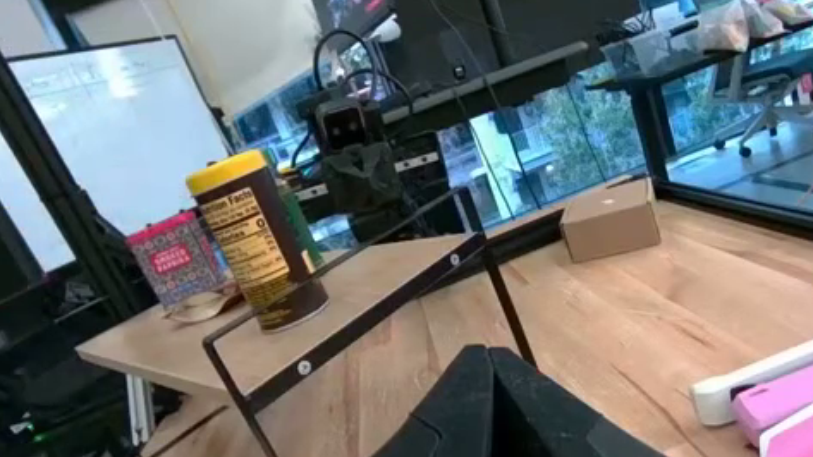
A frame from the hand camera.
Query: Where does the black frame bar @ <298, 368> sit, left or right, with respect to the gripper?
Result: left
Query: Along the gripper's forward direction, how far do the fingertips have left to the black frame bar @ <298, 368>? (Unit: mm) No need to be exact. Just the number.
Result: 145
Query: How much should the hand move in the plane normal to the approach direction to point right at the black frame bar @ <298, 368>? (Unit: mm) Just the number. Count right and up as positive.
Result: (-79, -84)
